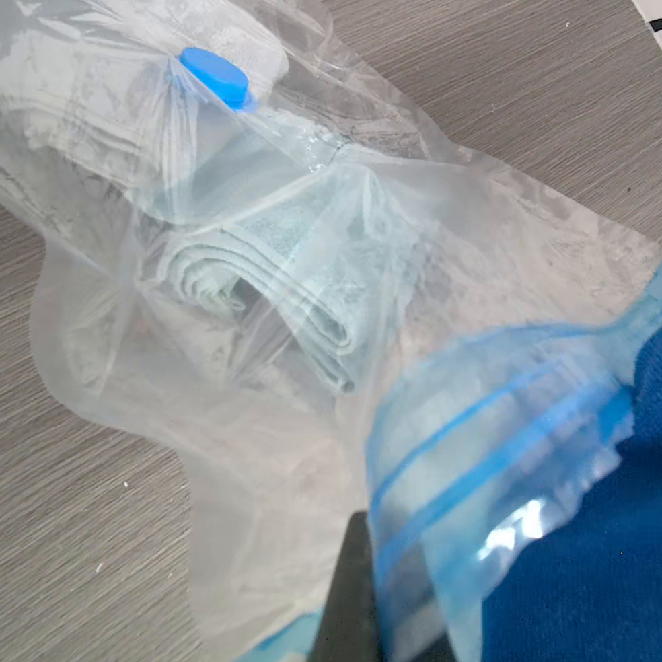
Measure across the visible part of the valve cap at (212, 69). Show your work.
Physical size ≈ 4.5 cm
Edges: (189, 48), (248, 101)
Size in the image = √((248 − 189)² + (101 − 48)²) = 79 px
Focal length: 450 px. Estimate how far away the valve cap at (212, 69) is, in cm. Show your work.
Distance = focal length × physical size / size in the image = 450 × 4.5 / 79 = 25.6 cm
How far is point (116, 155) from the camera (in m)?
0.25
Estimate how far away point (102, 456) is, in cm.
27.3
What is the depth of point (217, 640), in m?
0.26
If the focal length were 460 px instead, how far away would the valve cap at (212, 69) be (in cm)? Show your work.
Distance = focal length × physical size / size in the image = 460 × 4.5 / 79 = 26.2 cm
